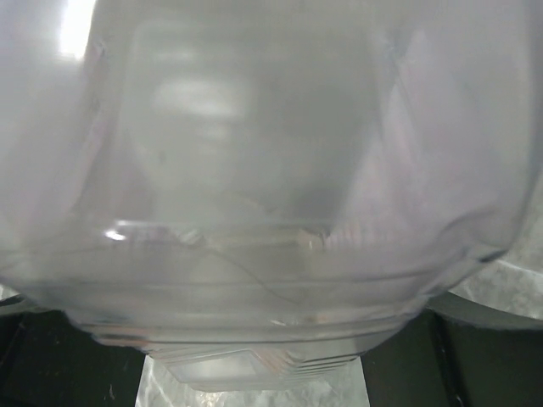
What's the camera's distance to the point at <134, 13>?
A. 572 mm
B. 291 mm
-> B
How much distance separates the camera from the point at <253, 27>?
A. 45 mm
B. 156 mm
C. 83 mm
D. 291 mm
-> D
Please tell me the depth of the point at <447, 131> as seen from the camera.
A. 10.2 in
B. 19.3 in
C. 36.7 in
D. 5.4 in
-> A
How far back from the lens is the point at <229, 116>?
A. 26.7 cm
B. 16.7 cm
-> A
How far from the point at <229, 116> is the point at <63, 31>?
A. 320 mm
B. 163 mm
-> B
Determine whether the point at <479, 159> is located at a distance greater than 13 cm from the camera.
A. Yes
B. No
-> A
